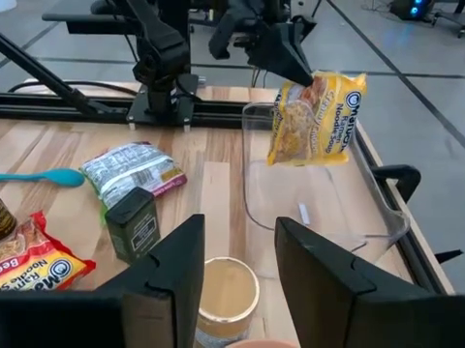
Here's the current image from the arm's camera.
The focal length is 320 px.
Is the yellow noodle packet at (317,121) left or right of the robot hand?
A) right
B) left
A
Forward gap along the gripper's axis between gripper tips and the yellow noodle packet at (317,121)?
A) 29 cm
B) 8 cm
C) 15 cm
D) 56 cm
A
